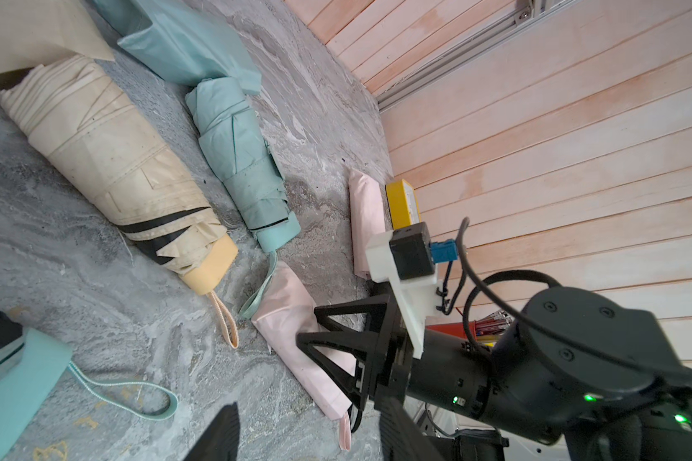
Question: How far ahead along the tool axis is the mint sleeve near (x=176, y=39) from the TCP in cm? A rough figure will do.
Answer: The approach depth from the fingertips to the mint sleeve near (x=176, y=39) is about 20 centimetres.

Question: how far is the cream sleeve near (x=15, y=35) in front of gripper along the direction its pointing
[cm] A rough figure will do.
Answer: In the pointing direction, the distance still to close between the jaws and the cream sleeve near (x=15, y=35) is 13 centimetres.

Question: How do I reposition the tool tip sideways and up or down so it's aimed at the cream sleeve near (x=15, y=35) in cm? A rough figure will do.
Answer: To line the gripper up with the cream sleeve near (x=15, y=35), it should move 16 centimetres left and 12 centimetres up.

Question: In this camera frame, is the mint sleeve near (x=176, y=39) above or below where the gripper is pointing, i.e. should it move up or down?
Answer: In the wrist camera image, pointing straight at the mint sleeve near (x=176, y=39) requires the gripper to move up.

